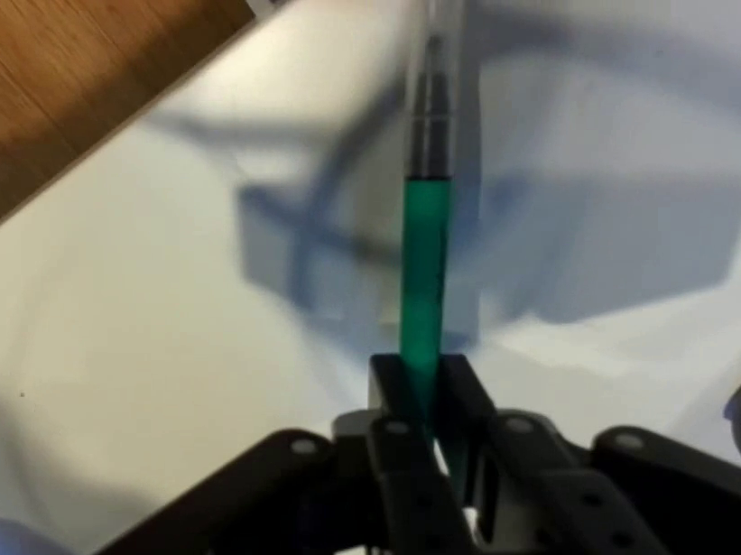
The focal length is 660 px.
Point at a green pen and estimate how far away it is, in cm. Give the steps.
Location: (433, 61)
Edge pixels: (404, 209), (451, 211)
Size in the image = sqrt((451 - 404)^2 + (211 - 209)^2) = 47 px
True size: about 1.1 cm
Depth = focal length * true size / size in the image = 660 * 1.1 / 47 = 15.4 cm
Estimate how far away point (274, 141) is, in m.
0.169
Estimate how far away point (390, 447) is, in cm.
12.1
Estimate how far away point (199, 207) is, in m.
0.179
